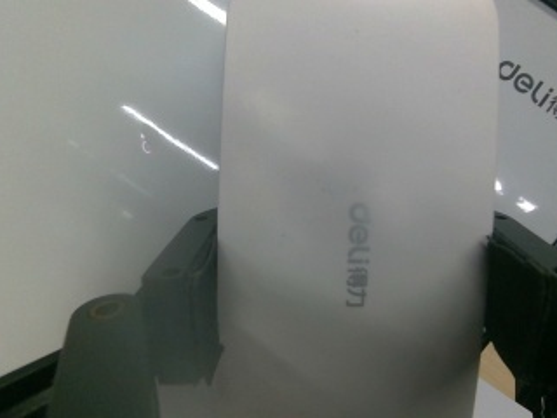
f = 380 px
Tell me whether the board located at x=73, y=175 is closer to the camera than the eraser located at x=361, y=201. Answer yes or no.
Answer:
no
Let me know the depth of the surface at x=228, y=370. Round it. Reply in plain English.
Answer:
Depth: 9 centimetres.
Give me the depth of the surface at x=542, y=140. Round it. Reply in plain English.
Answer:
Maybe 10 centimetres.
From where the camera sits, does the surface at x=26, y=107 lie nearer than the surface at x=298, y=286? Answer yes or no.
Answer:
no
